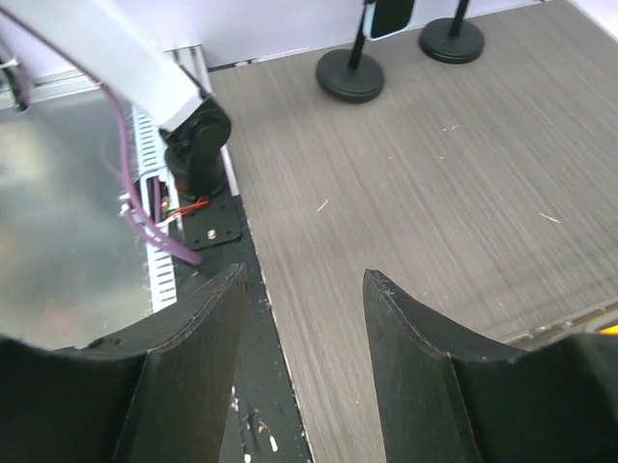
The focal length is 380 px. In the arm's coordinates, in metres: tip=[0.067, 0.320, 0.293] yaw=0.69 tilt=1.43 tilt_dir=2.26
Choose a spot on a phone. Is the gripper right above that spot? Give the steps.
Phone: at (387, 16)
Spot straight below the gripper: (315, 392)
Gap right in the picture: about 0.095 m
Gap up in the picture: about 0.415 m
Picture right, in the arm's axes = (cos(yaw), sin(yaw)) = (cos(0.69), sin(0.69)) = (0.771, 0.637)
Picture up, in the arm's axes = (-sin(yaw), cos(yaw)) = (-0.637, 0.771)
Move = gap right * picture right + gap up * picture up = 0.095 * (0.771, 0.637) + 0.415 * (-0.637, 0.771) = (-0.191, 0.380) m
Target = tip + move = (0.067, 0.320) + (-0.191, 0.380) = (-0.124, 0.700) m
Length of the move = sqrt((-0.191)^2 + 0.380^2) = 0.425 m
Lined up (within 0.02 m)? 0.425 >= 0.02, so no
